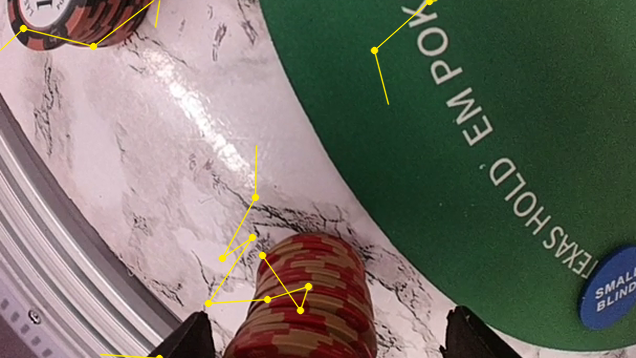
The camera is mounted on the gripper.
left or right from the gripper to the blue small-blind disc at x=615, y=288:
right
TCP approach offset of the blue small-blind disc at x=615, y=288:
0.024 m
